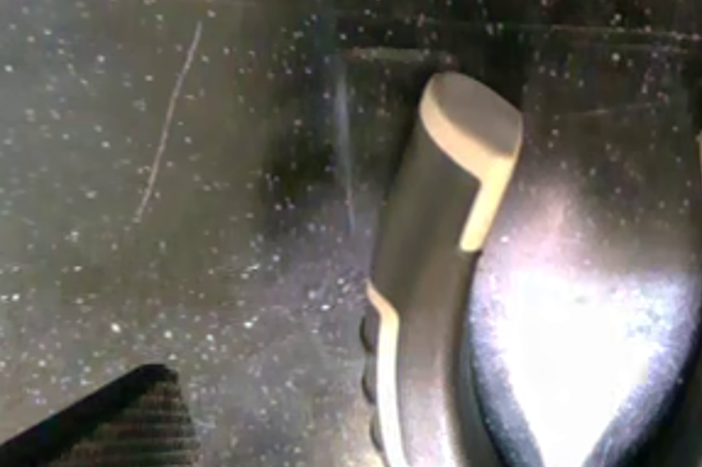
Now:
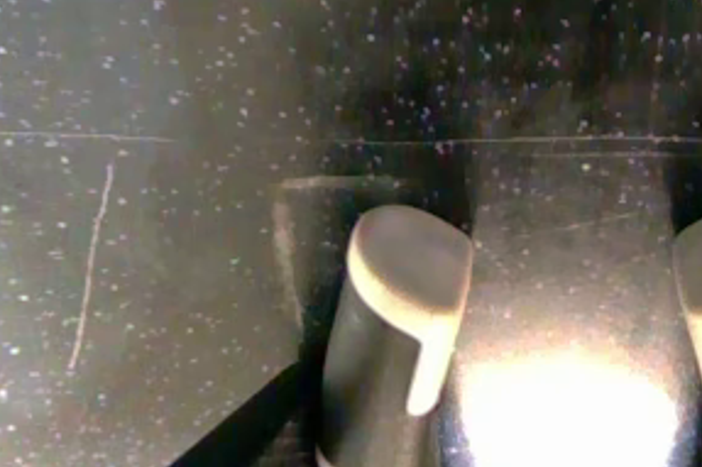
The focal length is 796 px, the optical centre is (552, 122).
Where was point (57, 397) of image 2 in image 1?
[122, 242]
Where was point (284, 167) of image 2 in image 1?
[352, 37]
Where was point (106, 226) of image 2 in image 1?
[188, 81]
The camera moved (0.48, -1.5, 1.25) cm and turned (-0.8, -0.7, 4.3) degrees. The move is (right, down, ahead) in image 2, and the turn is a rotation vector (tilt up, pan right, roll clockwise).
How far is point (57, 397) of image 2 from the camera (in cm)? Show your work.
Same point in image 1: (122, 242)
Lens distortion: small
With the camera's turn undone = (122, 242) rotated by (0.8, 0.7, -4.3) degrees = (145, 261)
Parallax in y = 261 - 397 = -136 px
Pixels from centre = 261 - 122 = 139 px
Depth = (focal length · move down - pixels from centre · move ahead) / parallax = (796 · (-1.5) - 139 · 1.25) / (-136) = (-1194 - 173.75) / (-136) = -1367.75 / (-136) = 10.1 cm
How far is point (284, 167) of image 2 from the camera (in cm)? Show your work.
Same point in image 1: (352, 37)
Lens distortion: small
With the camera's turn undone = (352, 37) rotated by (0.8, 0.7, -4.3) degrees = (356, 41)
Parallax in y = 41 - 167 = -126 px
Pixels from centre = 41 - 122 = -81 px
Depth = (focal length · move down - pixels from centre · move ahead) / parallax = (796 · (-1.5) - (-81) · 1.25) / (-126) = (-1194 - (-101.25)) / (-126) = -1092.75 / (-126) = 8.7 cm
